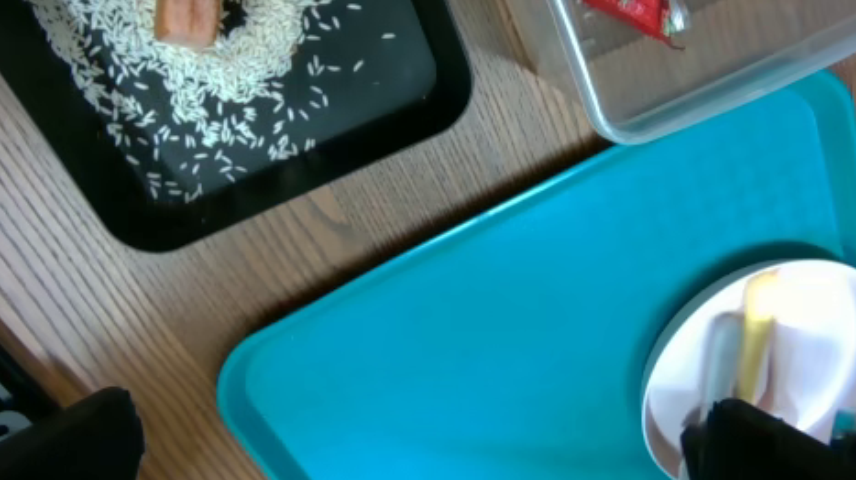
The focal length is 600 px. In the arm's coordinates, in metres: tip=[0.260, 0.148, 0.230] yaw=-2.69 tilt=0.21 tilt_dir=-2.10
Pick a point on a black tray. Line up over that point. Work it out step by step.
Black tray: at (378, 125)
Where the gripper would land: (346, 126)
Offset right in the image ≈ 0.017 m
Offset up in the image ≈ 0.001 m
Image right, in the arm's axes = (cos(yaw), sin(yaw)) = (cos(-2.69), sin(-2.69)) = (-0.900, -0.436)
Image up, in the arm's axes = (-sin(yaw), cos(yaw)) = (0.436, -0.900)
Move = offset right × image right + offset up × image up = 0.017 × (-0.900, -0.436) + 0.001 × (0.436, -0.900) = (-0.015, -0.008) m
Goal = tip + move = (0.260, 0.148) + (-0.015, -0.008) = (0.245, 0.140) m
Distance to move = √((-0.015)² + (-0.008)²) = 0.017 m
Lined up to begin with (within 0.02 m)? 0.017 < 0.02, so yes
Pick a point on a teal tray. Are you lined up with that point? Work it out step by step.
Teal tray: at (428, 403)
Where the gripper would land: (346, 126)
Offset right in the image ≈ 0.047 m
Offset up in the image ≈ -0.182 m
Image right, in the arm's axes = (cos(yaw), sin(yaw)) = (cos(-2.69), sin(-2.69)) = (-0.900, -0.436)
Image up, in the arm's axes = (-sin(yaw), cos(yaw)) = (0.436, -0.900)
Move = offset right × image right + offset up × image up = 0.047 × (-0.900, -0.436) + (-0.182) × (0.436, -0.900) = (-0.122, 0.143) m
Goal = tip + move = (0.260, 0.148) + (-0.122, 0.143) = (0.138, 0.291) m
Distance to move = √((-0.122)² + 0.143²) = 0.188 m
Lined up (within 0.02 m)? 0.188 ≥ 0.02, so no
